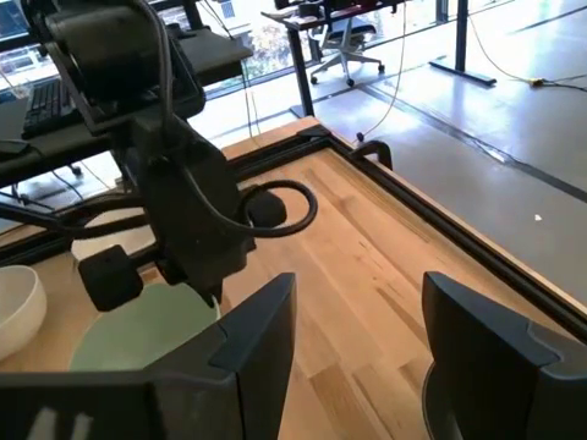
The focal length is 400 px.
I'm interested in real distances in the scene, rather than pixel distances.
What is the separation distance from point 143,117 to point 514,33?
4555 millimetres

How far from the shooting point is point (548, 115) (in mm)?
2473

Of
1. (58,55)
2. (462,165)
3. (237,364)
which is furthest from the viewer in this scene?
(462,165)

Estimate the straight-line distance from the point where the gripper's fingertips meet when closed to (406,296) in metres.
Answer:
0.433

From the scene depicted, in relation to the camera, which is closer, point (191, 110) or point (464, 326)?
point (464, 326)

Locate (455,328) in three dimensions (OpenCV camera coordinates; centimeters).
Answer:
(3.5, 2.3, 8.2)

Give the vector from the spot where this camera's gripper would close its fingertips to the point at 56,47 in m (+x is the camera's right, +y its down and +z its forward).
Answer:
(-0.177, -0.134, 0.170)

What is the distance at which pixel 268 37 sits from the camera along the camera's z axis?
3485 mm

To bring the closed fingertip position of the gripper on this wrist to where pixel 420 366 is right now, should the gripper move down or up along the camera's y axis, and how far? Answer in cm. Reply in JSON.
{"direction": "down", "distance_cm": 14.5}

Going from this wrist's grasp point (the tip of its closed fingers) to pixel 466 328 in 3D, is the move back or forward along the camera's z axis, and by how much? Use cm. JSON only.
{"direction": "back", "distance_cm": 3.0}

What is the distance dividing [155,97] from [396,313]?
1.209ft

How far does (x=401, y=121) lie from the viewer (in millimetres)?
2851

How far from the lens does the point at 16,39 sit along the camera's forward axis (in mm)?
3062

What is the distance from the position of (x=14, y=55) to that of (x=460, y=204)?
10.858 ft

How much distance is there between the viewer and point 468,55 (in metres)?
3.534

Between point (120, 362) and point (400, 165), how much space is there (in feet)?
7.087

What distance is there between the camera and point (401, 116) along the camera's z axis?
9.527 ft

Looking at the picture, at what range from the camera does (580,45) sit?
3.226 metres

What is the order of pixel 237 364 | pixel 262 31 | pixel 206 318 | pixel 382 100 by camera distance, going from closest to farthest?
pixel 237 364
pixel 206 318
pixel 382 100
pixel 262 31

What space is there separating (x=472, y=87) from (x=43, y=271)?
125.31 inches

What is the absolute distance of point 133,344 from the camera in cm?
47.1

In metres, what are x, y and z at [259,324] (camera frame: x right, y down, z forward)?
(-0.006, 0.019, 0.075)

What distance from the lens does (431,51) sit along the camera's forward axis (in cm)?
373.1

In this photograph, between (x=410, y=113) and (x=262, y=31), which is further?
(x=262, y=31)

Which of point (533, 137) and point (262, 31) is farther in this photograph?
point (262, 31)

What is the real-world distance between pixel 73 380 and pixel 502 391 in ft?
0.210

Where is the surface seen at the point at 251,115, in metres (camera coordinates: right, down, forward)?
(-0.342, -0.870, 3.362)
